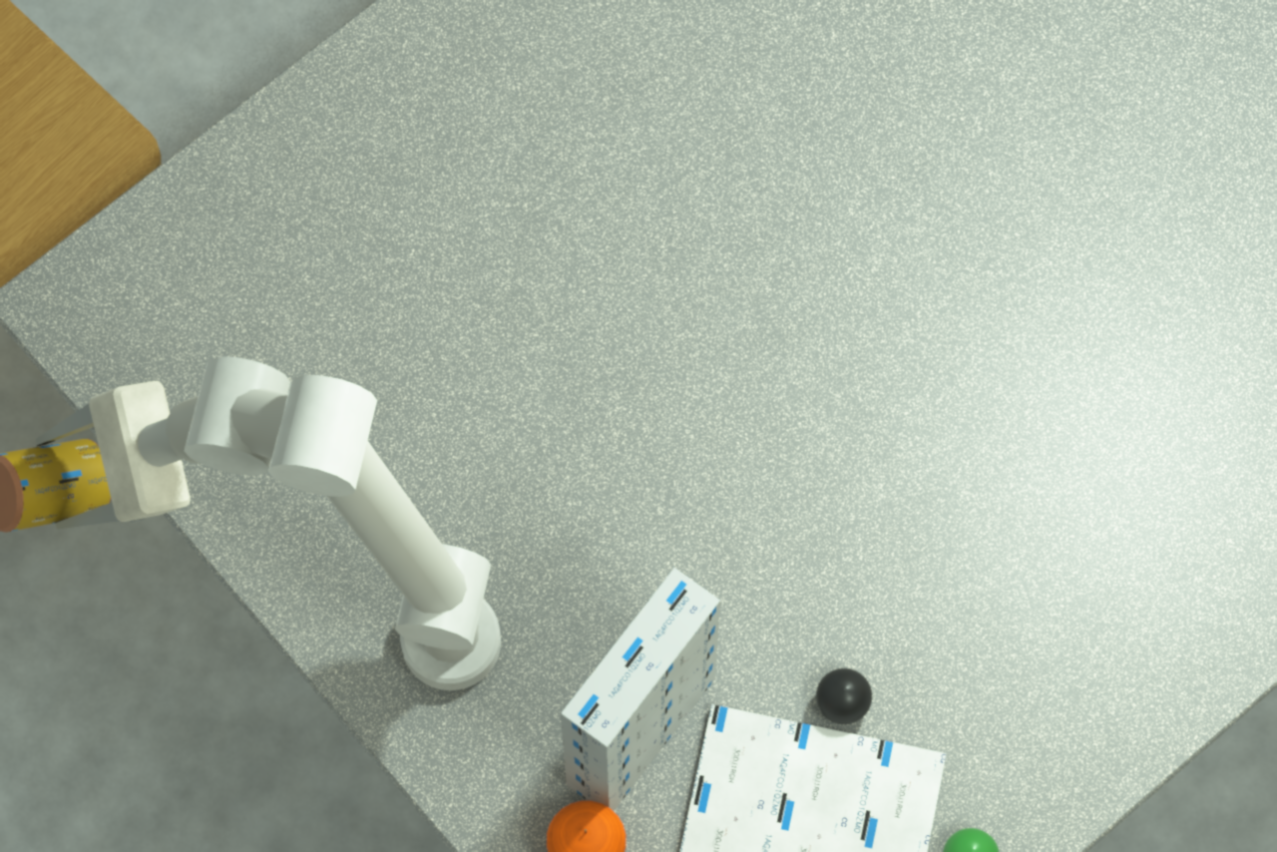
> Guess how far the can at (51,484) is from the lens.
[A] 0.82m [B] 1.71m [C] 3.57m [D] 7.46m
C
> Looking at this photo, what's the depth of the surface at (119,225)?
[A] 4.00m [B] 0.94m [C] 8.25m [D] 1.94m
A
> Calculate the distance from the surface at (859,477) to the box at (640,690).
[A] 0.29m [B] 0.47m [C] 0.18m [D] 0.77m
B
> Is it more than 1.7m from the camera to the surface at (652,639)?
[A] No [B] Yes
B
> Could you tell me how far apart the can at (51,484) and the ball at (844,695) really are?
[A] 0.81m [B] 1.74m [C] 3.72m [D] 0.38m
A
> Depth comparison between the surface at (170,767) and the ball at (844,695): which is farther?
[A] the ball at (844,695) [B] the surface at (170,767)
B
